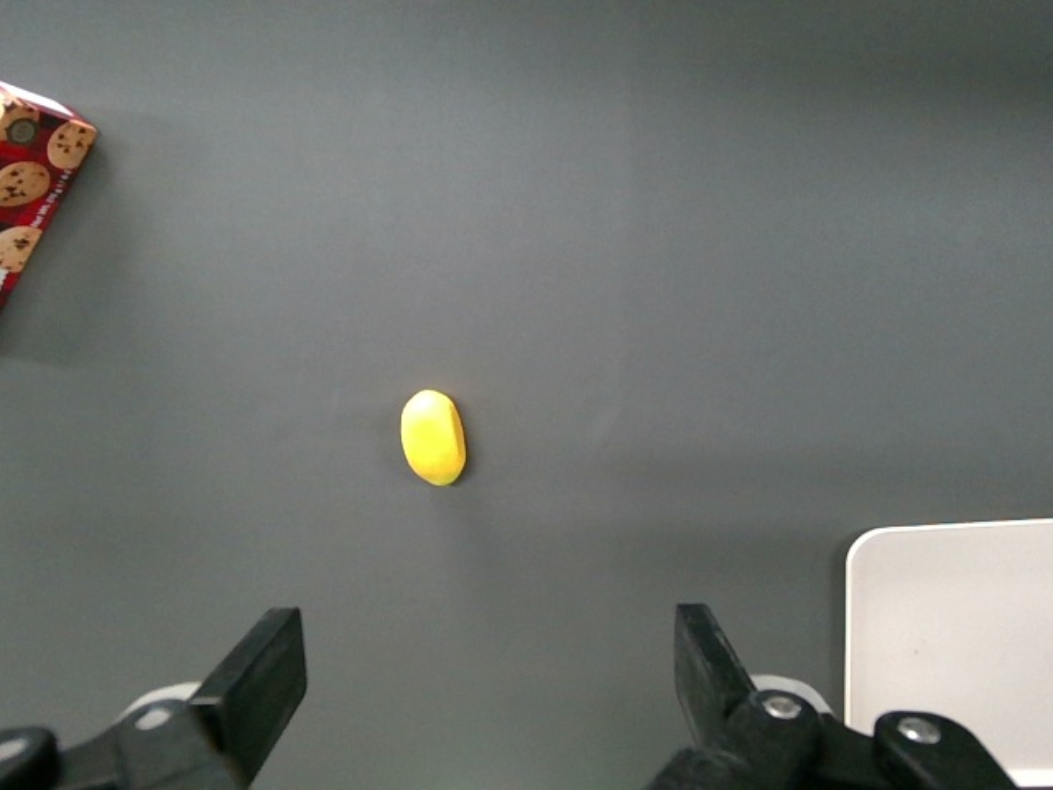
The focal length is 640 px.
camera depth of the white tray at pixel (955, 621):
59 centimetres
